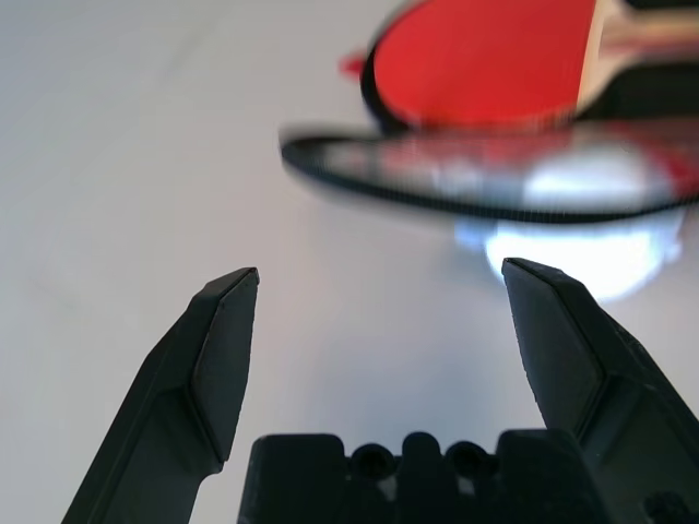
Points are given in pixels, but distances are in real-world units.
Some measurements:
[INFO] line length pixel column 366, row 128 to pixel column 548, row 450: 29cm
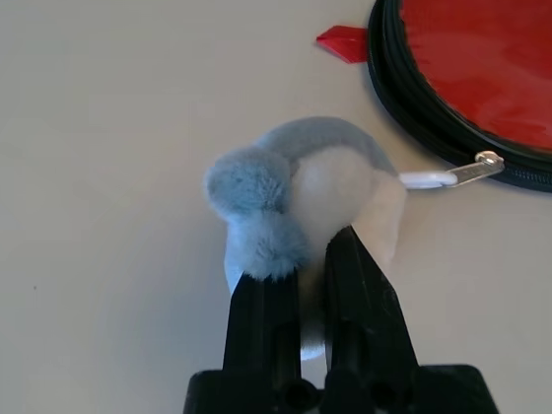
[INFO] line length pixel column 526, row 41 to pixel column 113, row 238: 24cm
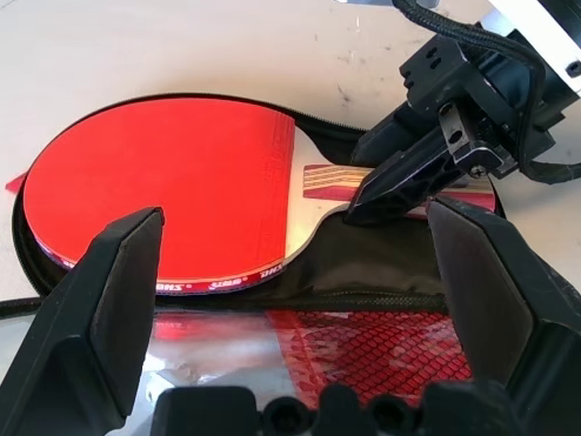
[INFO] line length pixel column 315, row 135 to pixel column 86, row 282: 23cm
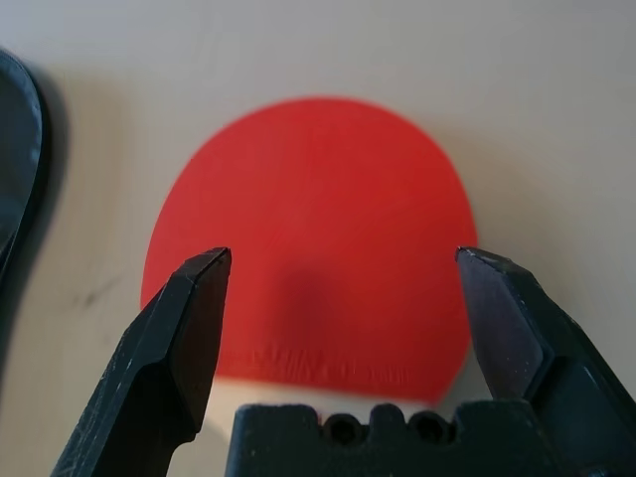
[INFO] line length pixel column 155, row 166 to pixel column 493, row 294: 18cm
